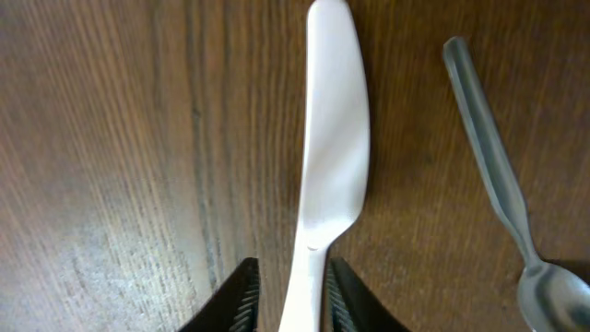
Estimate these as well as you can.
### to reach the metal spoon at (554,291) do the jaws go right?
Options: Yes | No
Yes

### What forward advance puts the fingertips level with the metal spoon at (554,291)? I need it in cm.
1.7 cm

